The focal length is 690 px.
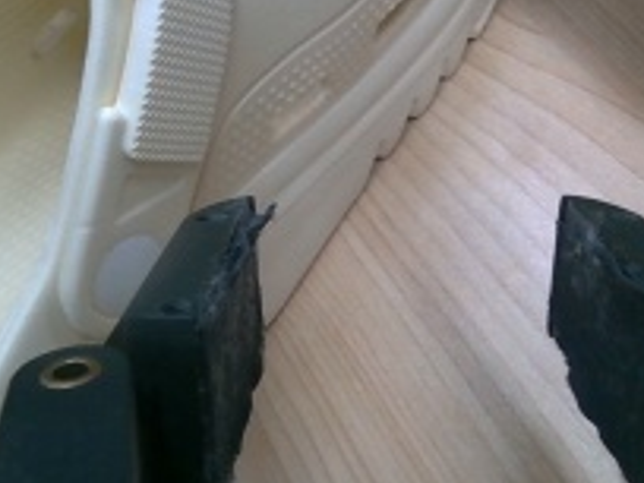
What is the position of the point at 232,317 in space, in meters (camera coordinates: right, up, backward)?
(-0.011, -0.009, -0.084)

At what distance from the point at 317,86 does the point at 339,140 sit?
0.054ft

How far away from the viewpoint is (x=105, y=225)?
0.407 ft

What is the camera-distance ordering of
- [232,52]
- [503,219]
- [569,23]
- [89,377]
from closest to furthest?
[89,377] → [232,52] → [503,219] → [569,23]

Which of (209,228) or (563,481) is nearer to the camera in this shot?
(209,228)

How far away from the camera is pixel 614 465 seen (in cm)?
13.5

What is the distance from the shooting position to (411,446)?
0.489 ft

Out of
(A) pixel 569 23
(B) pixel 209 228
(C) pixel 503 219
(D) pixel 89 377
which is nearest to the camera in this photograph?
(D) pixel 89 377

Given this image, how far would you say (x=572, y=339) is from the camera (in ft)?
0.32

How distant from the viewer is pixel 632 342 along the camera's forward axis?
0.258 ft

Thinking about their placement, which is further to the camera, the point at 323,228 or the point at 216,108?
the point at 323,228

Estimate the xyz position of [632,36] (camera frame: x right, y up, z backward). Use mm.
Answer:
(84, 56, -179)

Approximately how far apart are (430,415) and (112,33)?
10.0cm

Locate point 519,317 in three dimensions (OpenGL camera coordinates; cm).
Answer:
(4.5, -1.7, -15.4)

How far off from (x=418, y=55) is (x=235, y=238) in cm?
10.2

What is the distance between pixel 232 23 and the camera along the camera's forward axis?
0.13 meters

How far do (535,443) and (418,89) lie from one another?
0.09 m

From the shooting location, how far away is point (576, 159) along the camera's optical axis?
6.61 inches

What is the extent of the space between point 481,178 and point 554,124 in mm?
24

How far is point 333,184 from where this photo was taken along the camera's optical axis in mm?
170

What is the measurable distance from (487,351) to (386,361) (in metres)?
0.02

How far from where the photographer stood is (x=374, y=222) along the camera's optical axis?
0.18 m

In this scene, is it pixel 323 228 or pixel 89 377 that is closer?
pixel 89 377
